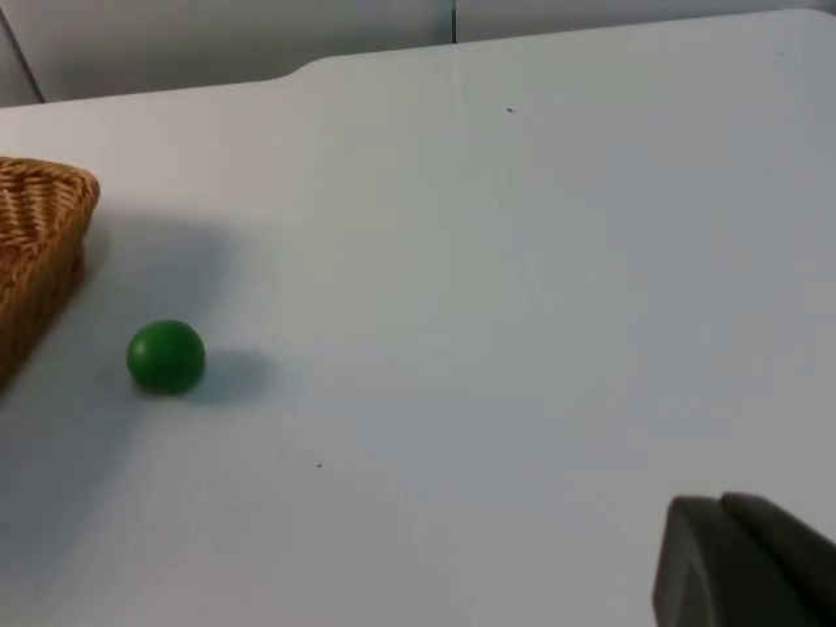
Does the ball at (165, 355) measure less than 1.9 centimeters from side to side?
nope

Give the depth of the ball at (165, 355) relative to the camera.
18.0 inches

